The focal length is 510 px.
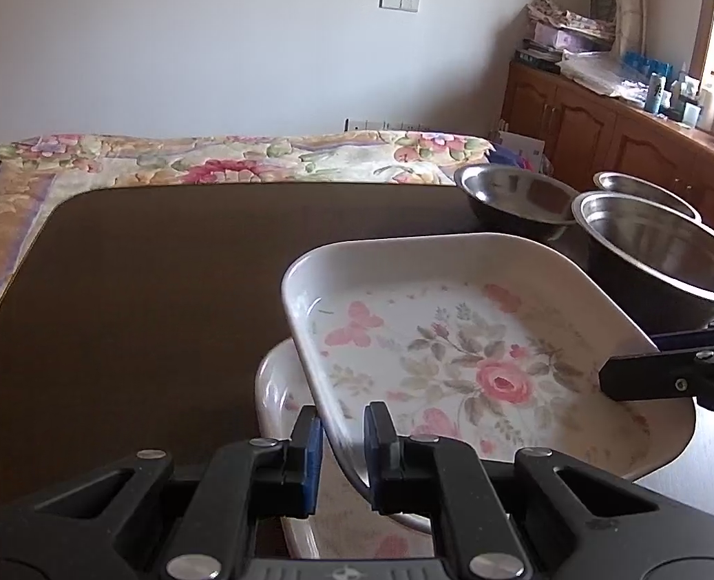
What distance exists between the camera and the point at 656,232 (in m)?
0.404

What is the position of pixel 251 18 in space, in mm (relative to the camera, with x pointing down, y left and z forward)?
(-1090, 418, 1827)

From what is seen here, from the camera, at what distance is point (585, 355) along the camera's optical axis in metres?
0.208

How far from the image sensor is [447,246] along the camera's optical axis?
23.2 centimetres

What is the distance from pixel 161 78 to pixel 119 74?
0.181 m

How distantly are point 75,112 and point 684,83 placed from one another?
242.9 cm

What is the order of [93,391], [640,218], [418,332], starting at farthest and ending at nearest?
[640,218] → [93,391] → [418,332]

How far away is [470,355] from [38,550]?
174 millimetres

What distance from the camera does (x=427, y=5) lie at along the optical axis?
1954 millimetres

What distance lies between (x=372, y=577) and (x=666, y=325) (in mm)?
321

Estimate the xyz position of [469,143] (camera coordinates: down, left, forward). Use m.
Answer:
(-0.440, -0.339, 1.480)

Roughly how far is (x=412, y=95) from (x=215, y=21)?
915mm

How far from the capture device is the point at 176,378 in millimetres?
253

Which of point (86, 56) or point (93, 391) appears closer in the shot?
point (93, 391)

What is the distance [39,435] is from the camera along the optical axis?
207 millimetres

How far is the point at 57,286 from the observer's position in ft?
1.012

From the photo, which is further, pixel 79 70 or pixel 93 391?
pixel 79 70

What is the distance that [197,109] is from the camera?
6.494 ft

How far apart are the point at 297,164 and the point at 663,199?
0.931 meters

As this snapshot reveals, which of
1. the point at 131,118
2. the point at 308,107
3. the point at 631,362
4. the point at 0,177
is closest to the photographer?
the point at 631,362

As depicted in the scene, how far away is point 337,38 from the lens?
1.959 m

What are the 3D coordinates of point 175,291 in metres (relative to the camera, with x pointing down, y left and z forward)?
(0.000, 0.118, 0.320)

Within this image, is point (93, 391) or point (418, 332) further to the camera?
point (93, 391)
